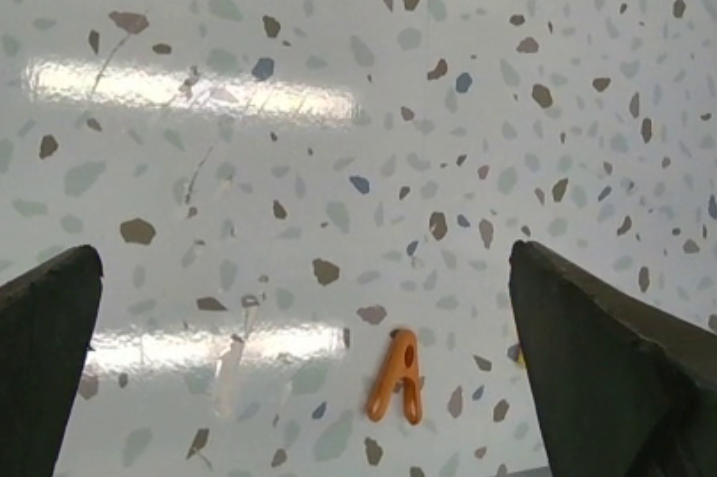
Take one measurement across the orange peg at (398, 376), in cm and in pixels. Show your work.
True size ≈ 2.8 cm
Edge pixels: (377, 376), (421, 376)
Apparent size = 421 - 377 = 44 px
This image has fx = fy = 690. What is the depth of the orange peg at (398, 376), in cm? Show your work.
Depth = focal length * true size / apparent size = 690 * 2.8 / 44 = 43.9 cm
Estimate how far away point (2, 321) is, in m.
0.103
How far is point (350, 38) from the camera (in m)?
0.438
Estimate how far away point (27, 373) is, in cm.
11.1
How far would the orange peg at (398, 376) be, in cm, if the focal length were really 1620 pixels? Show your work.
Depth = focal length * true size / apparent size = 1620 * 2.8 / 44 = 103.1 cm
